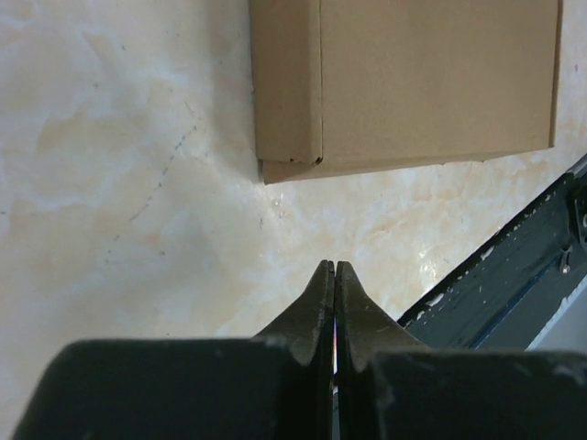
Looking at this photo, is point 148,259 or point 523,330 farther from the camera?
point 523,330

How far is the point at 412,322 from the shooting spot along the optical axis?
265 mm

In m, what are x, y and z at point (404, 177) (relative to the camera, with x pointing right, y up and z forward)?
(0.071, 0.027, 0.245)

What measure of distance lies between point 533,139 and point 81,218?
0.780 ft

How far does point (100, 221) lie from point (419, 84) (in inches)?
5.77

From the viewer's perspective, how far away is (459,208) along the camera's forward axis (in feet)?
0.905

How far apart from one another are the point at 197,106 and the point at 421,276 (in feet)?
0.589

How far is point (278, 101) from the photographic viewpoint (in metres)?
0.168

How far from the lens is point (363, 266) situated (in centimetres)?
23.8

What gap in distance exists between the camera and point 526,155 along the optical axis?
309 mm

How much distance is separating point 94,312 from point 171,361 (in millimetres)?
156

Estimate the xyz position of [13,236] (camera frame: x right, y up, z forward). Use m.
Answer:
(-0.101, -0.006, 0.154)

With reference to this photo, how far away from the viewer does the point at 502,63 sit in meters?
0.198

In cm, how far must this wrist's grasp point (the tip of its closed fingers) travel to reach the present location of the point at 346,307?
5.2

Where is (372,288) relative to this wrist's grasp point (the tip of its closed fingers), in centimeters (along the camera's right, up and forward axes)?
(3.4, -2.3, 9.6)

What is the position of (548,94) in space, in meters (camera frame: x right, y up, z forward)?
(0.154, 0.076, 0.224)

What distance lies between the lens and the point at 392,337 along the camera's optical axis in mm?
77

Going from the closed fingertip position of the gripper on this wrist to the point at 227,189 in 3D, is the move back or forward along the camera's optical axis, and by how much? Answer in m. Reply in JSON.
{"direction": "forward", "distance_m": 0.042}

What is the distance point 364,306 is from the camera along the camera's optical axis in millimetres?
98

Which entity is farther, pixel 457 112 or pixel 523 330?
pixel 523 330

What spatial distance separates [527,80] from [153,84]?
7.72 inches

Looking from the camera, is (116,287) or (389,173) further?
(389,173)

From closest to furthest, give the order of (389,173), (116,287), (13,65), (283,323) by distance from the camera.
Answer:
(283,323) < (13,65) < (116,287) < (389,173)

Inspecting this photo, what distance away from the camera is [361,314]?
0.301 feet

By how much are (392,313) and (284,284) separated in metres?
0.086

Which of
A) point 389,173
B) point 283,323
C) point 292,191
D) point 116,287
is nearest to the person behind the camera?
point 283,323

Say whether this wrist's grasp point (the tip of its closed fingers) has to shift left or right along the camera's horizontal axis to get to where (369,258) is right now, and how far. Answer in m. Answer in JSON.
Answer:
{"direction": "right", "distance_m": 0.031}
